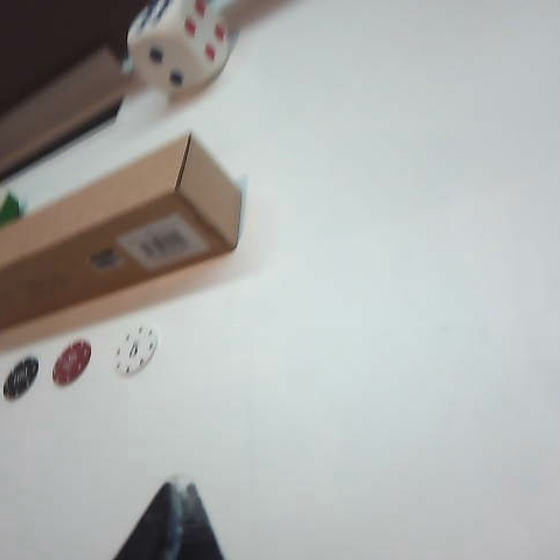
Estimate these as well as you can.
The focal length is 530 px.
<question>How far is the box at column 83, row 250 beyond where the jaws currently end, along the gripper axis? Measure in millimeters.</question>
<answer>289</answer>
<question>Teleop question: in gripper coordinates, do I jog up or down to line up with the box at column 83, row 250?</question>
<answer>down</answer>
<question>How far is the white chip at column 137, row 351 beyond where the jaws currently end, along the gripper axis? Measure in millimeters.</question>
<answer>227</answer>
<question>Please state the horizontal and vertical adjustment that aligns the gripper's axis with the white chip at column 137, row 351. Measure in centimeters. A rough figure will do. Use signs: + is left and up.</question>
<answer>+6, -16</answer>
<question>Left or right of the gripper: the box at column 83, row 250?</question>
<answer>left</answer>
